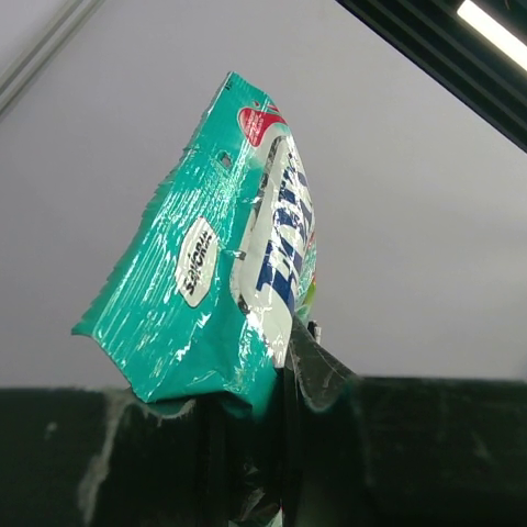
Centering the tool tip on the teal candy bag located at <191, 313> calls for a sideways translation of 12 mm to the left.
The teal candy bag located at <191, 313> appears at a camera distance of 86 mm.
